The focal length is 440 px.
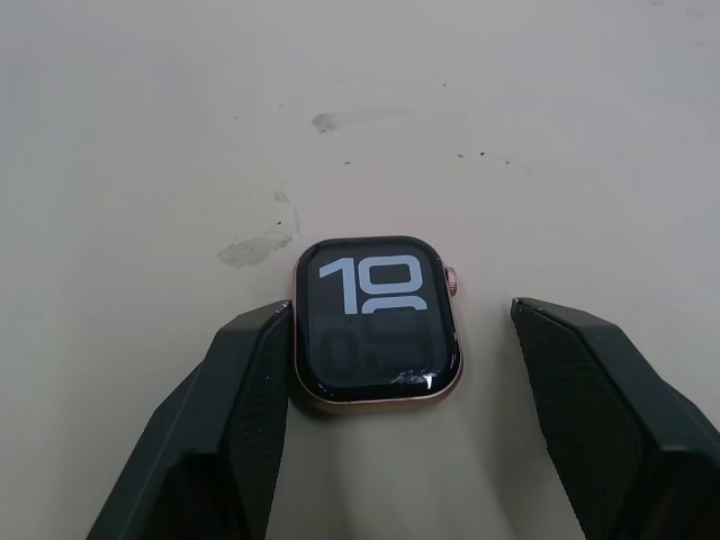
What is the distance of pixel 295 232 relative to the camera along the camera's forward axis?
120 mm

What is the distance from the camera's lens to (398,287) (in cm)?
10.0

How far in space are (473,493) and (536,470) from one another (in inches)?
0.55

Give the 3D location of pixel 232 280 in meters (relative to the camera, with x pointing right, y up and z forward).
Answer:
(-0.032, -0.003, 0.112)

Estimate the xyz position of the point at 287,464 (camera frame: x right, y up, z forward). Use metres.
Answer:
(-0.015, -0.039, 0.090)

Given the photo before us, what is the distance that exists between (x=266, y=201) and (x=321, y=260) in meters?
0.033

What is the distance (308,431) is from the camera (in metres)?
0.093

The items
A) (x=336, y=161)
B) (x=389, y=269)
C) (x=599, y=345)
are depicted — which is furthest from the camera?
(x=336, y=161)

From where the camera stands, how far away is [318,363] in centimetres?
9.0

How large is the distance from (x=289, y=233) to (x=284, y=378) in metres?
0.045

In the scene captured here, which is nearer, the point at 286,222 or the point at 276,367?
the point at 276,367

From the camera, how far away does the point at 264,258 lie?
0.116m

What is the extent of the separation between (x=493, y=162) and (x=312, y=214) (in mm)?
60

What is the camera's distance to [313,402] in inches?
3.60

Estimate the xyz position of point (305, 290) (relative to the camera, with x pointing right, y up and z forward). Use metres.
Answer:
(-0.012, -0.005, 0.100)

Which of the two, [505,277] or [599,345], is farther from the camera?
[505,277]

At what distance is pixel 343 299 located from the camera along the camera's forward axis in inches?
3.88

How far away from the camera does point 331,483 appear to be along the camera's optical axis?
0.088m

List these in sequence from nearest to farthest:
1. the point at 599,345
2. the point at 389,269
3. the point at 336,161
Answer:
1. the point at 599,345
2. the point at 389,269
3. the point at 336,161

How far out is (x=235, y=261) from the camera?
0.378 feet

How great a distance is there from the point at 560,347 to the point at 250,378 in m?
0.055

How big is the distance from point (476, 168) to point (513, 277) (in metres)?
0.041

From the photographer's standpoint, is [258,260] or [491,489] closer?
[491,489]
